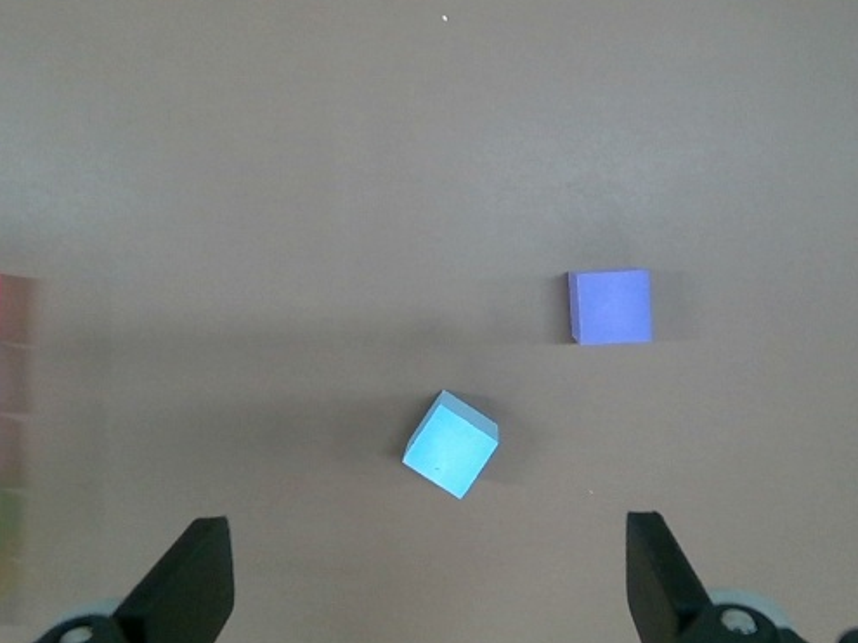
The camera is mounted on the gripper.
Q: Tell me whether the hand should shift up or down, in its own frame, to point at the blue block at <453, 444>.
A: down
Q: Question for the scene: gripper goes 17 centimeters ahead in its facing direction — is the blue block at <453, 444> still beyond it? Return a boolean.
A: true
